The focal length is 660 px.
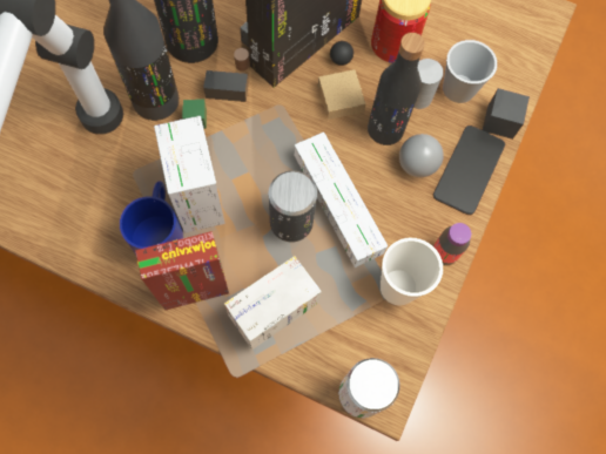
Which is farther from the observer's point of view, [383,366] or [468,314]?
[468,314]

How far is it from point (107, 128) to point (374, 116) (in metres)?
0.415

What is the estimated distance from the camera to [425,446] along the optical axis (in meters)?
1.608

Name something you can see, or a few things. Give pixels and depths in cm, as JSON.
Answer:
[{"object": "box", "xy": [189, 174], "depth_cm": 86.2}, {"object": "cup", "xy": [469, 68], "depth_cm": 108.7}]

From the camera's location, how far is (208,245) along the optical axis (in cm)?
80.9

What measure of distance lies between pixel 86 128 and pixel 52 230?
0.561 feet

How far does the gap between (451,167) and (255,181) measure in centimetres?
30.8

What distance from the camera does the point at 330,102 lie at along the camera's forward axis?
1.053m

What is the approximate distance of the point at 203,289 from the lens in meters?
0.908

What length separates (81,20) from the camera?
1.122m

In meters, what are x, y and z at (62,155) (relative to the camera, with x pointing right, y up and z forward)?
(-0.377, 0.112, 1.037)

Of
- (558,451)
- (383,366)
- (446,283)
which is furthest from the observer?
(558,451)

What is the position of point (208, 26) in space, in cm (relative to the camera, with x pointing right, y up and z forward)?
(-14.8, 31.4, 103.8)

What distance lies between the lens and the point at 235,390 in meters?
1.639

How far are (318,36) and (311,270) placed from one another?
38.4 cm

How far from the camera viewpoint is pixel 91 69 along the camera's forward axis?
93.0 centimetres

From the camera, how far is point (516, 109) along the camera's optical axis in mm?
1032

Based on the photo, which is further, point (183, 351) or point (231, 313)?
point (183, 351)
